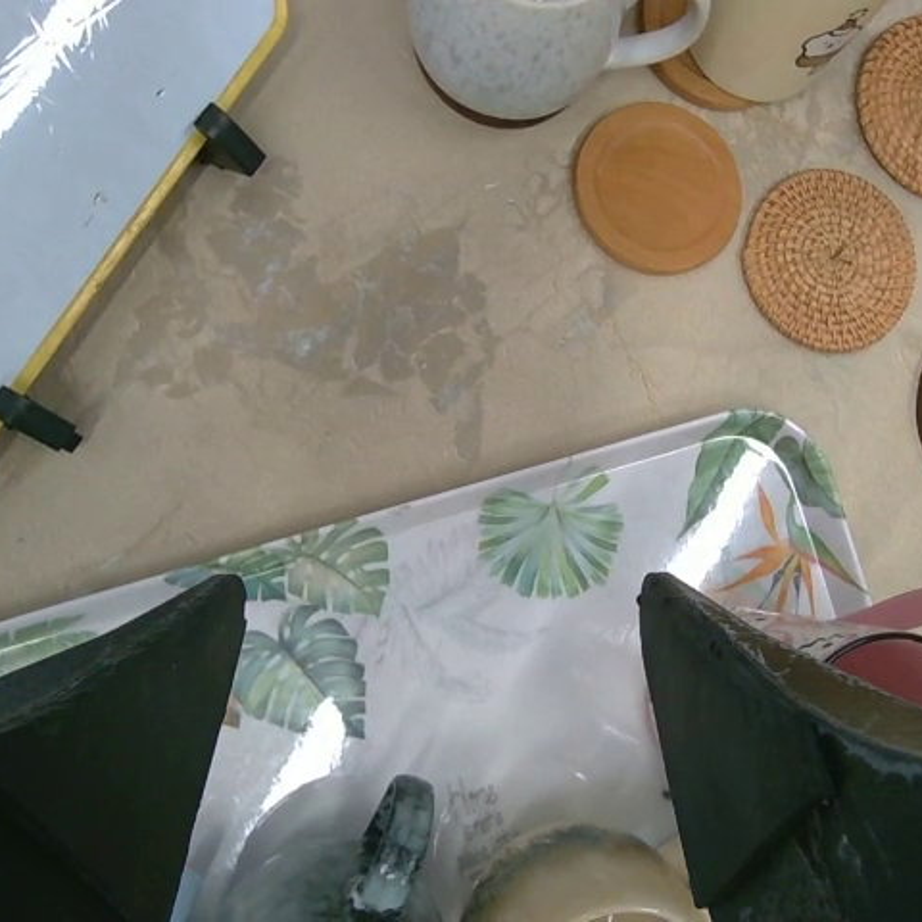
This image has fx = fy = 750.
Q: For the pink cup at <867, 644> to end up at the speckled off-white ceramic mug at <513, 58>, does it shift right or left?
A: Left.
Q: In camera terms, the target is the speckled off-white ceramic mug at <513, 58>: what left/right, up/down and forward/back move should the leaf-patterned tray at <444, 638> make to get there?
A: Right: 3.0cm, then up: 24.9cm, then back: 3.5cm.
Q: Ignoring horizontal offset, is the speckled off-white ceramic mug at <513, 58> down or up from the pink cup at <867, 644> in the frame?
A: Up.
